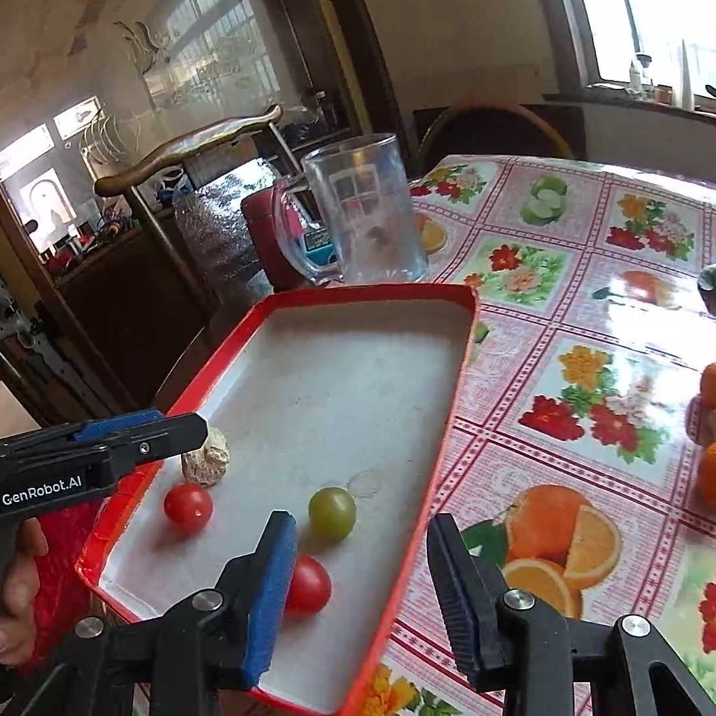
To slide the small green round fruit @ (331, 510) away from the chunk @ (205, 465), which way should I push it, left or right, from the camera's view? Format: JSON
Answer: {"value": "right"}
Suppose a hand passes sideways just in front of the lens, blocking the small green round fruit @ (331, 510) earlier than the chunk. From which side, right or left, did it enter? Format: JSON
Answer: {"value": "right"}
